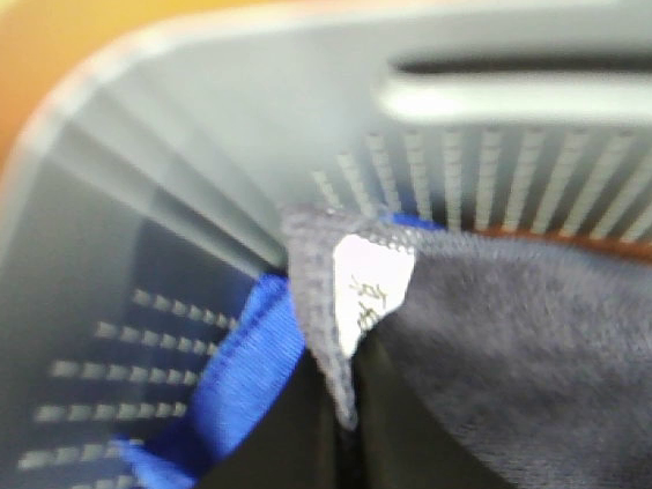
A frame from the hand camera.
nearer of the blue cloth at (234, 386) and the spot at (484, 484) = spot at (484, 484)
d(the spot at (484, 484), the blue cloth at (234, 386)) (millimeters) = 136
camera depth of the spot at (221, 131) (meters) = 0.161
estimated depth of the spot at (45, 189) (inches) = 5.0
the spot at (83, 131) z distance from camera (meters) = 0.130
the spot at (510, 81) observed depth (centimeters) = 13.5
